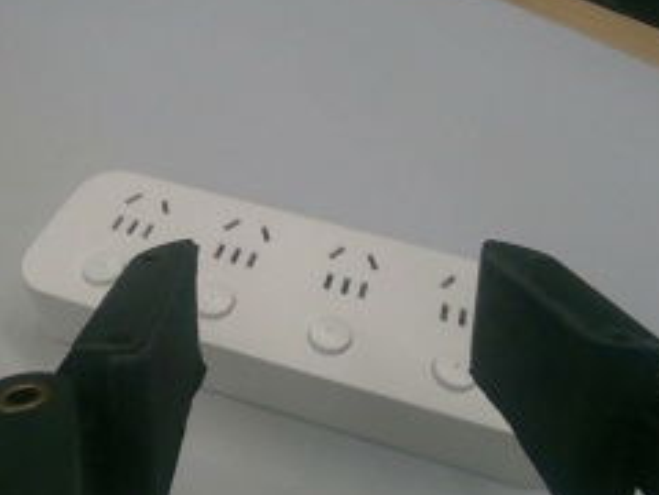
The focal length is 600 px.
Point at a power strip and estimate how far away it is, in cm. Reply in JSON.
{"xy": [333, 306], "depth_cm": 20.7}
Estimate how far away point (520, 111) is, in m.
0.348
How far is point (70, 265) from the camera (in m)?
0.215
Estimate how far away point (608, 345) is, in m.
0.072
